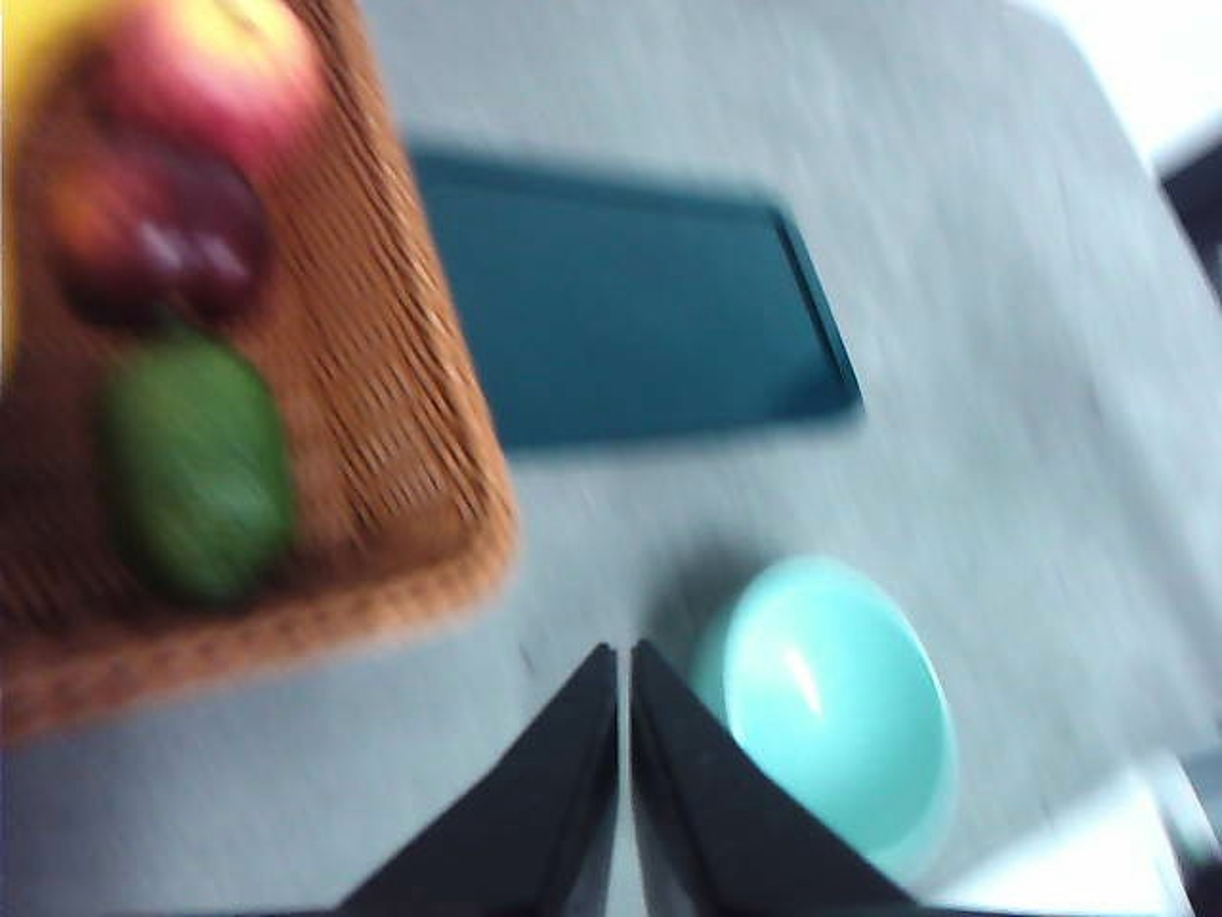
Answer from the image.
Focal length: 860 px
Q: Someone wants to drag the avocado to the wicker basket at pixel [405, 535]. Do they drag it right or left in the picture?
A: Right.
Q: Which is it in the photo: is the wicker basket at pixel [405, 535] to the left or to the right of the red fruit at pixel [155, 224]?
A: Right.
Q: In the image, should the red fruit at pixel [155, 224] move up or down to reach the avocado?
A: Down.
